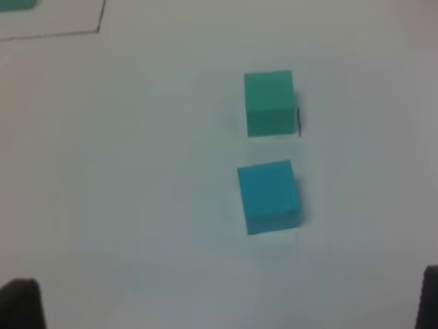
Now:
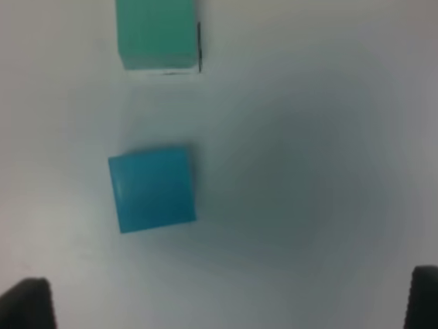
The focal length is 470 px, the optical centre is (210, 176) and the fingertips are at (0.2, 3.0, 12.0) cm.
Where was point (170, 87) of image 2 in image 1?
[279, 145]
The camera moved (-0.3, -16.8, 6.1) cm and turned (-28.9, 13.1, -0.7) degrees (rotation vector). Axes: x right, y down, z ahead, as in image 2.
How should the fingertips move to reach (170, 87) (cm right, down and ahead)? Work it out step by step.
Match in image 1: (279, 145)
Lens distortion: small
With the camera's turn undone = (279, 145) rotated by (28.9, -13.1, 0.7) degrees = (173, -125)
Disparity in y = -125 − 87 = -212 px
Pixels from centre = -125 − 176 = -301 px
Depth = (focal length × move down − pixels from centre × move ahead) / disparity = (470 × (-16.8) − (-301) × 6.1) / (-212) = (-7896 − (-1836.1)) / (-212) = -6059.9 / (-212) = 28.6 cm
Right of the camera = (x − centre x) × depth / focal length = (170 − 210) × 28.6 / 470 = -2.4 cm
Down from the camera = (y − centre y) × depth / focal length = (87 − 176) × 28.6 / 470 = -5.4 cm
Offset = (right, down, depth) − fingertips = (-2.4, -5.4, 28.6) − (0.2, 3.0, 12.0) = (-2.6, -8.4, 16.6) cm
If I closed now, would that point be between the fingertips? no
